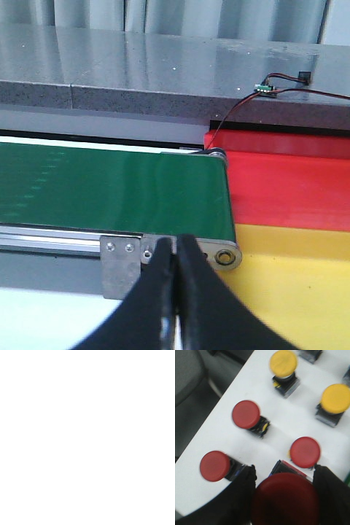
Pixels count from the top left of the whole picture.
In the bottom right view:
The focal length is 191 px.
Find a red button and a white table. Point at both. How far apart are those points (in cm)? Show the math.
Red button: at (284, 504), depth: about 10.1 cm
White table: at (276, 425), depth: about 32.1 cm
Offset across the image: about 5.5 cm
Depth offset = 32.1 - 10.1 = 22.0 cm
Total distance = sqrt(offset across the image^2 + depth offset^2) = sqrt(5.5^2 + 22.0^2) = 22.7 cm
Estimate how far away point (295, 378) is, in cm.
30.3
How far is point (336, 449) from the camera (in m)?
0.302
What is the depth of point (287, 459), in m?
0.307
